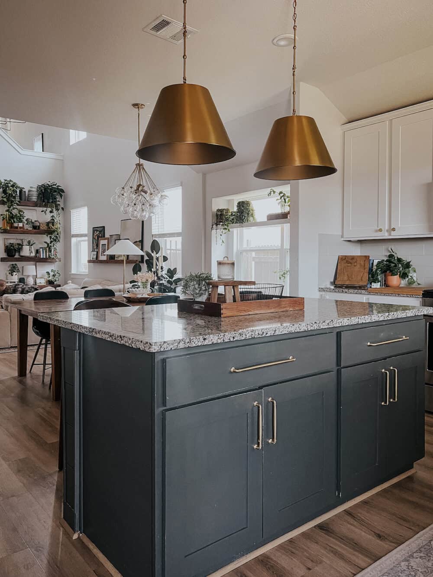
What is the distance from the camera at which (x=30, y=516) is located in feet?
6.84

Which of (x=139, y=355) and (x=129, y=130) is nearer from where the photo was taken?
(x=139, y=355)

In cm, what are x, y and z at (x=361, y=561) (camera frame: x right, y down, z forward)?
(57, 108, 178)

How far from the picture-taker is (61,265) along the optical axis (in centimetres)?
1108

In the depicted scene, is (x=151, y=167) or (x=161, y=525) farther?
(x=151, y=167)

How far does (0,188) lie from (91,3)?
27.4ft

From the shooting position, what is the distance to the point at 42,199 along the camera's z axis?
34.9 feet

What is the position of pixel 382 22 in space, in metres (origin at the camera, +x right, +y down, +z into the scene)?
(1.14, -1.83, 3.10)

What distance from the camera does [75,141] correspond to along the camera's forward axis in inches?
411

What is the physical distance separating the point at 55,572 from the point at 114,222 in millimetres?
7693

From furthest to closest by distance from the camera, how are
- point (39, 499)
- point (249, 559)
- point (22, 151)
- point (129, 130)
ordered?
point (22, 151) → point (129, 130) → point (39, 499) → point (249, 559)

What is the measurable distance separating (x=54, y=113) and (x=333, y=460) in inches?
180

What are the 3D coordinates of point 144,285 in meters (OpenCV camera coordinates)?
(-0.77, -0.04, 4.84)

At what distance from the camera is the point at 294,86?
2043 millimetres

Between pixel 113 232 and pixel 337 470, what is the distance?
763cm

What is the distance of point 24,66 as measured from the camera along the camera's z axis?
378cm

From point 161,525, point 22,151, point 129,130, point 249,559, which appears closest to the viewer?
point 161,525

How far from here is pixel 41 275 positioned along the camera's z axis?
10.7 meters

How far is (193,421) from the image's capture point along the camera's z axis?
4.97 feet

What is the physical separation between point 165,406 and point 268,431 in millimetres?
501

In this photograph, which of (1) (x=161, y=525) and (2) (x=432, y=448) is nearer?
(1) (x=161, y=525)

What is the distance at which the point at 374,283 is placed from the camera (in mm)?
4441

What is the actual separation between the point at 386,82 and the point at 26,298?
4.91 m
